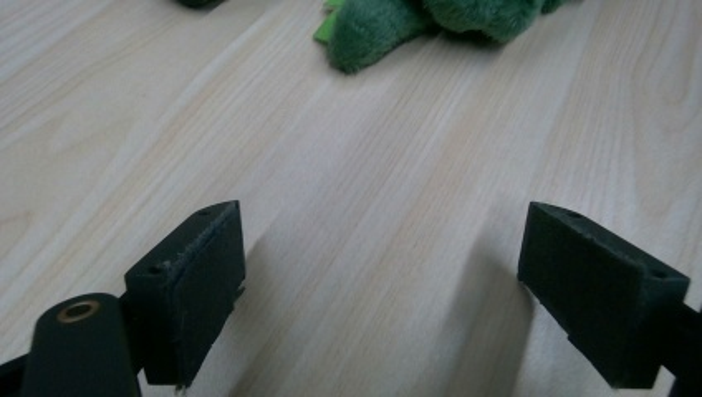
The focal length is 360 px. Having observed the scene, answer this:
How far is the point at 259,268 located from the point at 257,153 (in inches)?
1.57

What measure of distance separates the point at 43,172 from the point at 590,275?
15.6cm

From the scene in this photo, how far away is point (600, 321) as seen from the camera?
6.4 centimetres

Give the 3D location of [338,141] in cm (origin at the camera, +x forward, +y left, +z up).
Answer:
(12.4, 0.4, 2.0)

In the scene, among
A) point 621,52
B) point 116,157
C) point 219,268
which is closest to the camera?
point 219,268

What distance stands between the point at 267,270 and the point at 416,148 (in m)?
0.063

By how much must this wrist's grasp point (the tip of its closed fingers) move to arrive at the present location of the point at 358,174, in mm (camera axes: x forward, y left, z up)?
(5, 7, 15)

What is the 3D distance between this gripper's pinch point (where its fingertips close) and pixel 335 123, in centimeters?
4.0

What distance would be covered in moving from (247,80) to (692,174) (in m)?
0.158

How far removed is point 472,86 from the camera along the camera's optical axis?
0.135 metres

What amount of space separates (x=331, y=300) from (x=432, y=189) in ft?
0.155

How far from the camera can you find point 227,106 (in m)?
0.130

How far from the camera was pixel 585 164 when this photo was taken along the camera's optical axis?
12.1cm

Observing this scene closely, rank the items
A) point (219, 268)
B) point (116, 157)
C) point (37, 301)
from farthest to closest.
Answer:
point (116, 157) > point (37, 301) > point (219, 268)

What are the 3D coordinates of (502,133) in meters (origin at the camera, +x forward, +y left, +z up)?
(0.126, -0.053, 0.023)

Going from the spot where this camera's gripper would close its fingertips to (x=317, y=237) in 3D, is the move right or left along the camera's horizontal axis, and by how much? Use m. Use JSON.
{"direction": "left", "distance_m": 0.020}

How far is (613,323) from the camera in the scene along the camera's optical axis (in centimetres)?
6.1

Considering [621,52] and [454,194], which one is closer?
[454,194]

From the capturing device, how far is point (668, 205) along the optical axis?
0.374ft

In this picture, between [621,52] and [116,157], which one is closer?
[116,157]

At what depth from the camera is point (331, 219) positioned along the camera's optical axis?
0.111 metres

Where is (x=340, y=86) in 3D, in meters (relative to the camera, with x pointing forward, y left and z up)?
(0.135, 0.004, 0.042)

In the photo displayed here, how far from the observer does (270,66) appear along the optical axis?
13.8 cm

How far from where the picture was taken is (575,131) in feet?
0.415

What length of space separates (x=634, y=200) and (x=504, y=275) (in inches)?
2.08

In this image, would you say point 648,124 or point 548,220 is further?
point 648,124

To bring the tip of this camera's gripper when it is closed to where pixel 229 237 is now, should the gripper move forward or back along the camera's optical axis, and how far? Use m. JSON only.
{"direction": "back", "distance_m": 0.032}
